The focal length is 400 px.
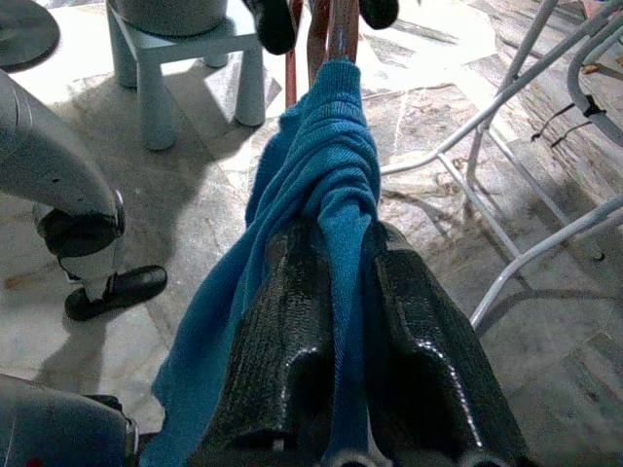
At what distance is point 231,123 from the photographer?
3.460 feet

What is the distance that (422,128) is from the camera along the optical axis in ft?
3.949

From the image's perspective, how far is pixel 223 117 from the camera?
3.471 ft

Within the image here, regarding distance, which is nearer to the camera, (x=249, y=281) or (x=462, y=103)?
(x=249, y=281)

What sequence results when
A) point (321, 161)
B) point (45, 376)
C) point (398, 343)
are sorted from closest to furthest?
point (398, 343) < point (321, 161) < point (45, 376)

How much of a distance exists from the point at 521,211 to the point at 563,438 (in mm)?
572

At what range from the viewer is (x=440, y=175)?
1.131 meters

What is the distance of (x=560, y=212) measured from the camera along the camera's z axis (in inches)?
38.40

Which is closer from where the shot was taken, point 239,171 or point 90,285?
point 90,285

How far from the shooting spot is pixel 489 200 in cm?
112.0

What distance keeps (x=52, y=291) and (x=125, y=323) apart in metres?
0.156

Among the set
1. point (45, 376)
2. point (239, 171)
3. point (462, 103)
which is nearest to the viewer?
point (45, 376)

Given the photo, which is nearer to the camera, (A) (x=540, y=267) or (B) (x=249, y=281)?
(B) (x=249, y=281)

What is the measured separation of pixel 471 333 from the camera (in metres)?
0.062

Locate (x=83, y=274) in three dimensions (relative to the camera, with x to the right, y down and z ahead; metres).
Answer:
(-0.336, 0.068, 0.583)

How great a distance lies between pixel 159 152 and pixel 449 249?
2.508 feet

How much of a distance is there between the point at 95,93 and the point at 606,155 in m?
1.597

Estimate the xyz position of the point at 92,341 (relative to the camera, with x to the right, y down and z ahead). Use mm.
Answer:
(-410, 212, 742)

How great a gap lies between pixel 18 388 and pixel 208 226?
65.0cm

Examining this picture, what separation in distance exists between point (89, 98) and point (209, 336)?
109.2 centimetres

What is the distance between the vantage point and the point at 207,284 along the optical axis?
114 mm

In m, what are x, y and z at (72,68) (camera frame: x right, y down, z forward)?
(-0.624, -0.418, 1.035)

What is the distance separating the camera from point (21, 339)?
0.721m
